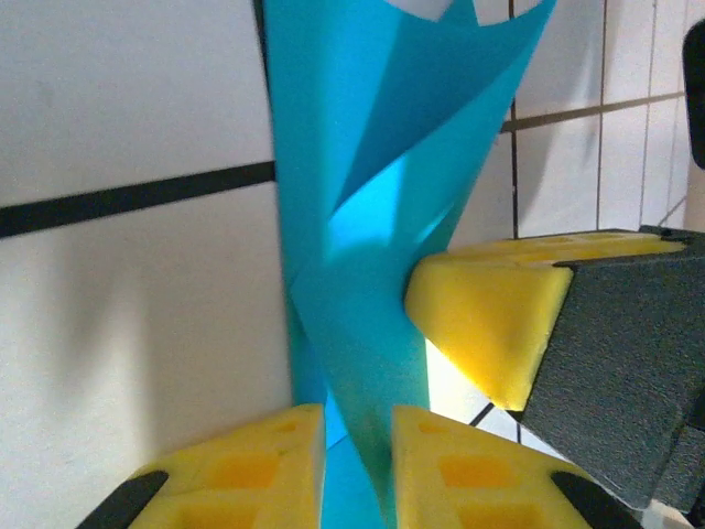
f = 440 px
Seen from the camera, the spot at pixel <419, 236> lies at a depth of 0.112 m.
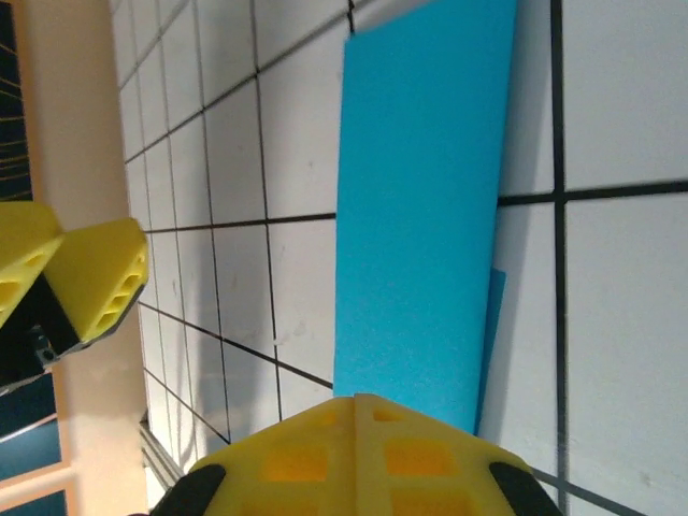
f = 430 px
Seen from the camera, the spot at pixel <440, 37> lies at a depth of 0.169 m.
